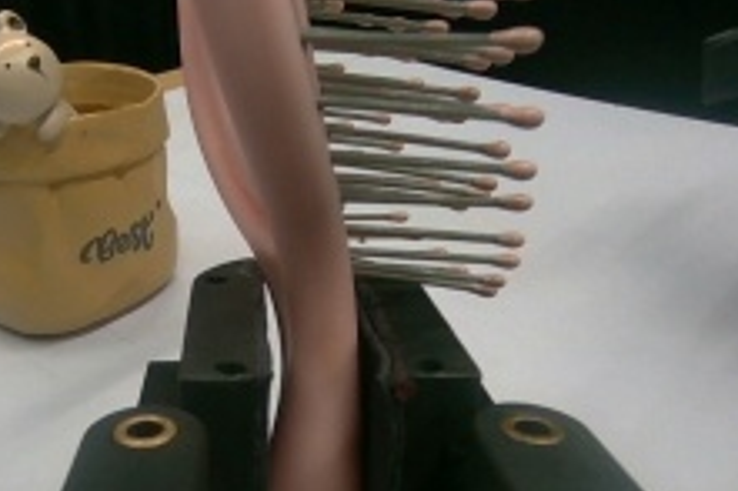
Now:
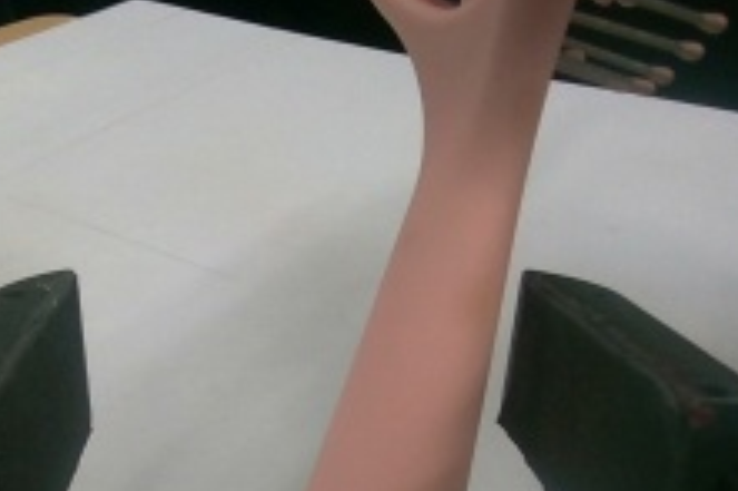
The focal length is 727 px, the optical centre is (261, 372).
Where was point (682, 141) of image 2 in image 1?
out of view
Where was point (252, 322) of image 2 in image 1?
[470, 312]
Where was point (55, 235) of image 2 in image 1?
hidden
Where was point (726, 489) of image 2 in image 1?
on the gripper
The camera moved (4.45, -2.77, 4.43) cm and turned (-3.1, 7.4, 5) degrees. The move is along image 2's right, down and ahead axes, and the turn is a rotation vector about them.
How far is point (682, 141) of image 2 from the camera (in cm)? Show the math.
Match in image 1: out of view, so can't triangulate
Depth ≈ 35.5 cm
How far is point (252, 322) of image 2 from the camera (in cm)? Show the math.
Match in image 1: (470, 312)
Lens distortion: small
With the camera's turn undone = (470, 312) rotated by (3.1, -7.4, -5) degrees = (365, 261)
Disparity in x = 365 − 252 = 113 px
Pixels from centre = 365 − 261 = 104 px
Depth = (focal length × move right − pixels from centre × move ahead) / disparity = (727 × 4.45 − 104 × 4.43) / 113 = (3235.15 − 460.72) / 113 = 2774.43 / 113 = 24.6 cm
